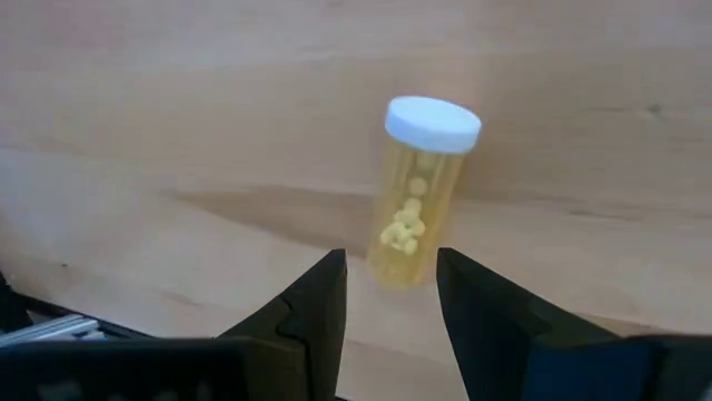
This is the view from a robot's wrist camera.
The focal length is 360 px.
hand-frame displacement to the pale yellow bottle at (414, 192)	right by 0.7 centimeters, up by 1.6 centimeters and forward by 1.8 centimeters
